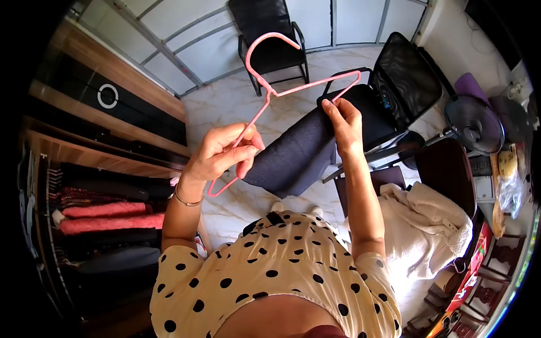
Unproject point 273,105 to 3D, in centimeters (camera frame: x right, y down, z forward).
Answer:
(-8.0, -62.2, 156.2)

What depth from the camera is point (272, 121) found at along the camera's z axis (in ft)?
5.26

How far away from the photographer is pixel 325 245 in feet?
1.05

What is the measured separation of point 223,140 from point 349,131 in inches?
8.46

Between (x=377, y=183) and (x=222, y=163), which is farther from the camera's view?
(x=377, y=183)

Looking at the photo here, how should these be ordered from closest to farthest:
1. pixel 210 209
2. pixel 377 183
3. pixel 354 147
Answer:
pixel 354 147 < pixel 377 183 < pixel 210 209

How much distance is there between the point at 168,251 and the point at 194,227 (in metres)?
0.08

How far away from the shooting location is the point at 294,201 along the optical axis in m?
1.38

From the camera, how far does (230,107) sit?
1.70 m

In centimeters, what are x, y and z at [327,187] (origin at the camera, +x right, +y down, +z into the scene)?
(38.3, 14.3, 139.5)

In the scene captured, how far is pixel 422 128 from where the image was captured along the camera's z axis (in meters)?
1.33

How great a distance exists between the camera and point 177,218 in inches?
11.11

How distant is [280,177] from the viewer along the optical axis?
40.8 cm

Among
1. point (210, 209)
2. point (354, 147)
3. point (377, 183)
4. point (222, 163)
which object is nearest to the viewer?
point (222, 163)

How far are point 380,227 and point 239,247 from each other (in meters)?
0.30

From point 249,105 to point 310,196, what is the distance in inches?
42.63

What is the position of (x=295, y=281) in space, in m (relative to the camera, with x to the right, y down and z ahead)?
(0.020, 0.155, 0.206)

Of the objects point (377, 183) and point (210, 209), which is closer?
point (377, 183)

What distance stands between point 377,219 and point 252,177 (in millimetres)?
282

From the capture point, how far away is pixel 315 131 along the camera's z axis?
32.8 centimetres

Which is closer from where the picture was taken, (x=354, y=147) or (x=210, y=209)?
(x=354, y=147)

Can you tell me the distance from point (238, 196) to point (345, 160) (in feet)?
4.36

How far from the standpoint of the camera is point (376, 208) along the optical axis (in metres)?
0.33
